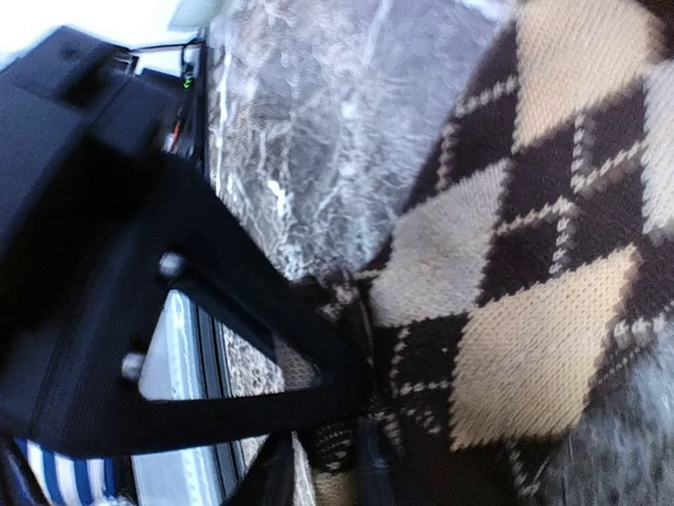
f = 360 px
### Please estimate how far the spot at pixel (383, 305) lies from the spot at pixel (301, 152). I need it in inches. A rough figure will do.
3 inches.

### Please estimate how far the spot at pixel (395, 253) lies from the spot at pixel (475, 26). I need it in inches. A rough figure will do.
3 inches.

### Please estimate how far the spot at pixel (276, 135) lies from the spot at pixel (528, 121). I need it in inches. A rough figure will do.
5 inches.

### In this photo, does the spot at pixel (528, 121) lie less than 5 inches from the point the shot was taken from?
Yes.

